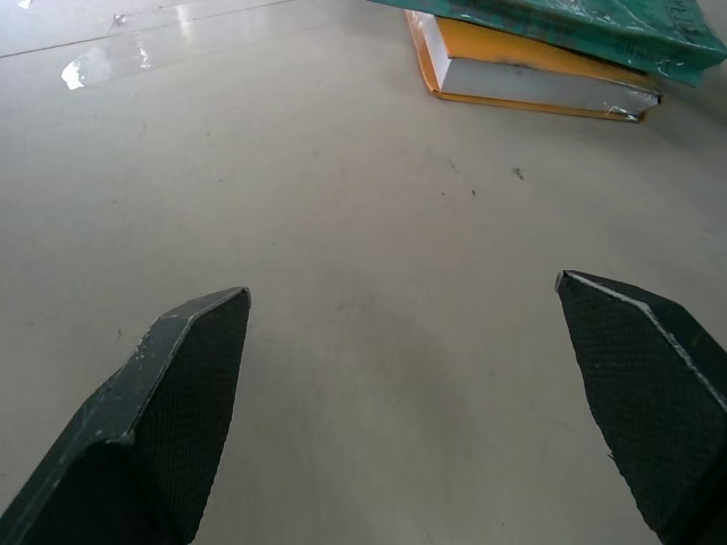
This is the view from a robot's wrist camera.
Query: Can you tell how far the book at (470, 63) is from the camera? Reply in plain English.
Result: The book at (470, 63) appears at a camera distance of 25.8 cm.
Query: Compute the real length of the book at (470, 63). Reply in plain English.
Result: Physically, the book at (470, 63) is about 16.4 cm in length.
